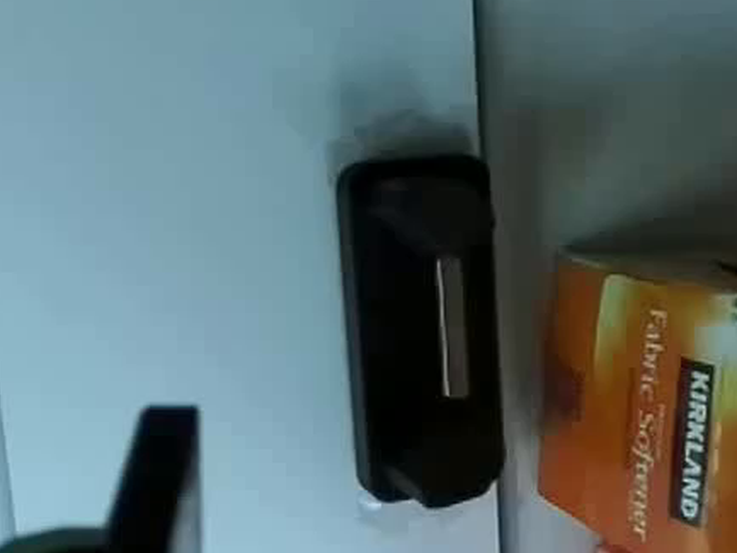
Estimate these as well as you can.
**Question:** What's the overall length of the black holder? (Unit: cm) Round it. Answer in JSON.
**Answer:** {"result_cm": 14}

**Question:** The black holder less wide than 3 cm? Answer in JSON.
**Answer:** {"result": false}

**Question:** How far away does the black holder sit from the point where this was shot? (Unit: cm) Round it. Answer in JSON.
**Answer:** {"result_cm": 50}

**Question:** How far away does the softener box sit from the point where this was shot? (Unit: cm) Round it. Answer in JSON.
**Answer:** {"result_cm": 44}

